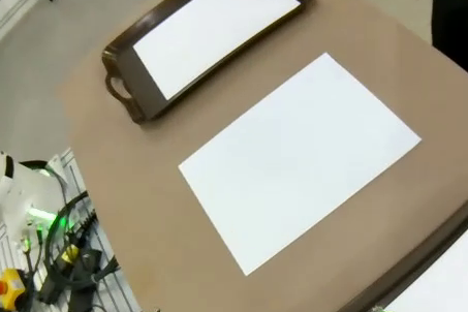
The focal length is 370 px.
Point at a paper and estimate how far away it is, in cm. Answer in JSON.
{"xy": [292, 158], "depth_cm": 51.5}
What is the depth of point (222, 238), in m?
0.51
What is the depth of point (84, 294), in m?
0.71
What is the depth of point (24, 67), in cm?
260.6
